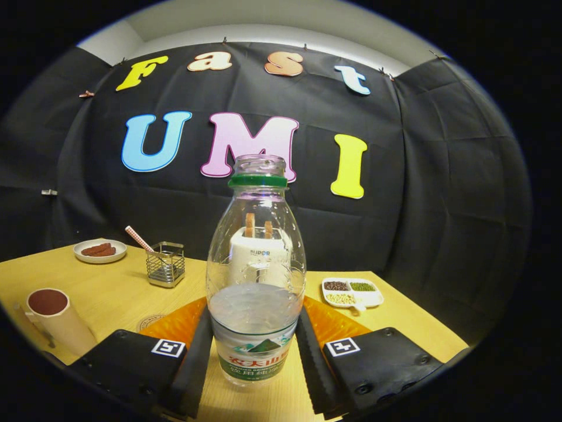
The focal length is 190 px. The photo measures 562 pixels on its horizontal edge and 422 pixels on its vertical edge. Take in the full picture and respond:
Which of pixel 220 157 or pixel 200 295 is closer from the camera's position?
pixel 200 295

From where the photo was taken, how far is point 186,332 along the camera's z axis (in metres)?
0.077

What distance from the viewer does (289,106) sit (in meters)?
0.683

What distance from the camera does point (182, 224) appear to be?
2.068 ft

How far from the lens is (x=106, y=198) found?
58.0cm

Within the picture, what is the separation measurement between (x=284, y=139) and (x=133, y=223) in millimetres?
712

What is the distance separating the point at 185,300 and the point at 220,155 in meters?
0.545

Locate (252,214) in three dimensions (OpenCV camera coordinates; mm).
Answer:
(-14, 2, 97)

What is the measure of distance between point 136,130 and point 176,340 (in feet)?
2.962

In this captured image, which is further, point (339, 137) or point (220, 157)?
point (339, 137)

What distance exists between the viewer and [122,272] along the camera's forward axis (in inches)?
14.45

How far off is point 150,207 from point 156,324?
0.688 metres

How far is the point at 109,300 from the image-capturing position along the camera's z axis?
22.7 cm

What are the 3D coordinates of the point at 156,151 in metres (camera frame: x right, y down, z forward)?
(-0.476, -0.276, 0.600)

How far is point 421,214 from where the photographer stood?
700mm

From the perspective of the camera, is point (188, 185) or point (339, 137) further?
point (339, 137)

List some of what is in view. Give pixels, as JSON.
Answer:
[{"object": "uncapped clear plastic bottle", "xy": [255, 275]}, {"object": "beige cup", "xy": [55, 319]}]

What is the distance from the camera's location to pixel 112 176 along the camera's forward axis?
57.9cm
